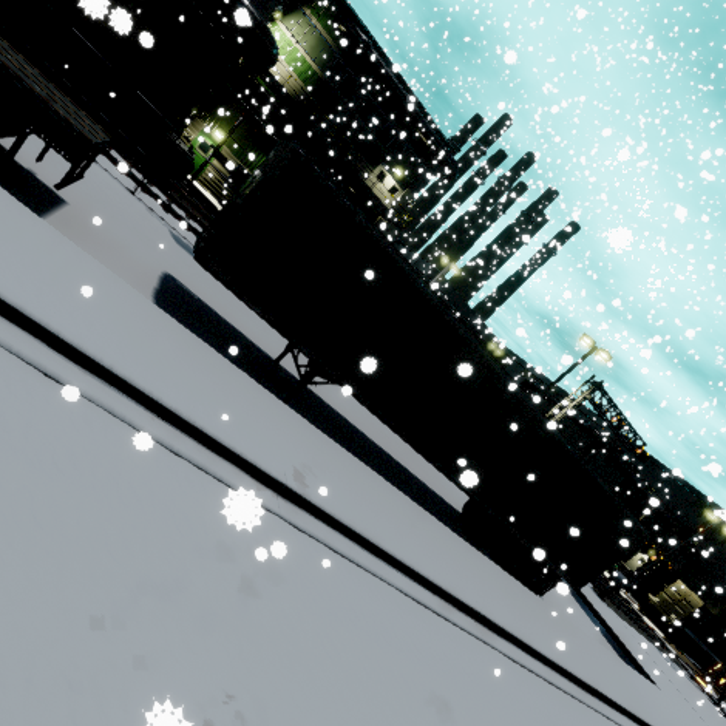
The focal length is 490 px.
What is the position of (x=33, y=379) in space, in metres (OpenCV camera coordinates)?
(-3.23, 0.17, 4.51)

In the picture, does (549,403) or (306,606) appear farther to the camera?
(549,403)

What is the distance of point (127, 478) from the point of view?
4.51m

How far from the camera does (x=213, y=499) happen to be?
17.8 feet

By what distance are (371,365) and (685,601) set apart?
52.1m

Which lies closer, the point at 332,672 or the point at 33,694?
the point at 33,694

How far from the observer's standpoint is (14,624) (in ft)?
8.84

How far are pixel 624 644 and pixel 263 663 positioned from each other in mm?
23297

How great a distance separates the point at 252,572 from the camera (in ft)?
16.3

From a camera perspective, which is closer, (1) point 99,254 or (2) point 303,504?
(2) point 303,504

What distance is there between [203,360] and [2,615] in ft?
17.3

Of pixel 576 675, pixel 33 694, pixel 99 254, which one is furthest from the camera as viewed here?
pixel 576 675

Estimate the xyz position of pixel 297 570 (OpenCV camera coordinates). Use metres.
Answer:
(-0.80, 2.49, 5.70)

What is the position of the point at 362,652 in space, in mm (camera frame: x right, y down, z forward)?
(-26, 3312, 5480)

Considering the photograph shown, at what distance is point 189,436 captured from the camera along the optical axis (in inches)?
232

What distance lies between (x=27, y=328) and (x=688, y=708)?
27.3 meters

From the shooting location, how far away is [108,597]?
11.0ft

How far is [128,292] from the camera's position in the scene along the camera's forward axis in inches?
290

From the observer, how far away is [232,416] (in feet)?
22.8

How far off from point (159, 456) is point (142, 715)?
108 inches

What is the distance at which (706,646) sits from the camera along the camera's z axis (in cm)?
4635

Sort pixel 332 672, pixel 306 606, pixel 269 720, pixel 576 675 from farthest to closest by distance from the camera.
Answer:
pixel 576 675 → pixel 306 606 → pixel 332 672 → pixel 269 720

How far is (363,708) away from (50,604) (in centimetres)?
329
